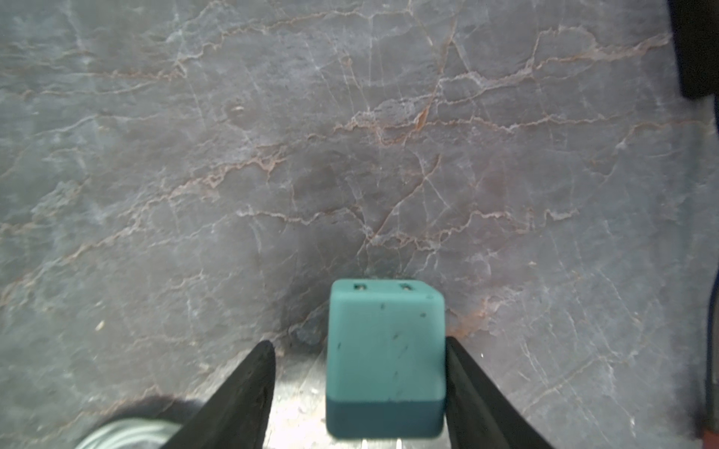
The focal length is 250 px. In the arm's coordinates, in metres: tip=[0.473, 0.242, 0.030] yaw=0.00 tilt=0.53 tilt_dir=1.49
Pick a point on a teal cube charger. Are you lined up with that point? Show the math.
Teal cube charger: at (385, 350)
Spot straight below the gripper: (355, 360)
Error right in the picture ≈ 0.008 m
Error up in the picture ≈ 0.011 m
Picture right, in the arm's axes = (cos(yaw), sin(yaw)) = (cos(0.00), sin(0.00)) = (1.000, 0.000)
Picture up, in the arm's axes = (-sin(yaw), cos(yaw)) = (0.000, 1.000)
Move = error right × picture right + error up × picture up = 0.008 × (1.000, 0.000) + 0.011 × (0.000, 1.000) = (0.008, 0.011) m
Goal = tip + move = (0.473, 0.242) + (0.008, 0.011) = (0.481, 0.253) m
Length of the move = √(0.008² + 0.011²) = 0.014 m
Lined up (within 0.02 m)? 0.014 < 0.02, so yes
